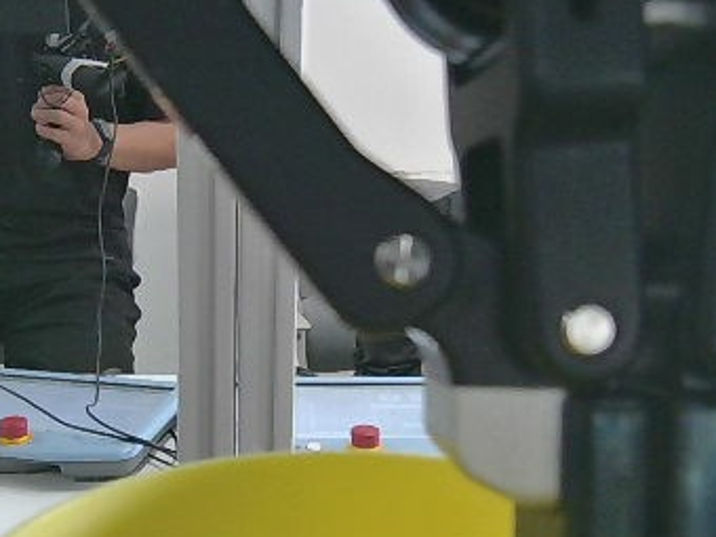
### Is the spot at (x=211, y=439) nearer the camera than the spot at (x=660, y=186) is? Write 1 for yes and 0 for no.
0

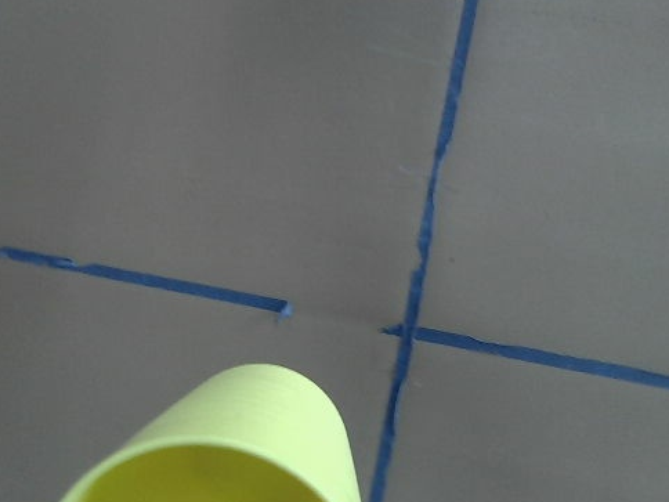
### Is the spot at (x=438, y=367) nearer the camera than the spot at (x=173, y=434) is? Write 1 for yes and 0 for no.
0

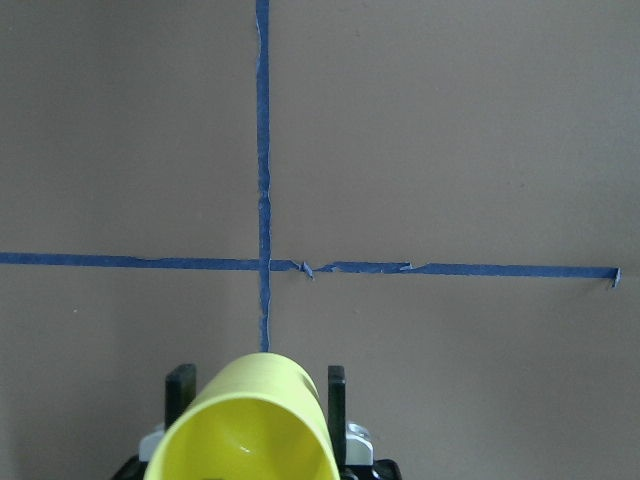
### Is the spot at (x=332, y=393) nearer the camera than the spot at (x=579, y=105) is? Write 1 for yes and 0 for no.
1

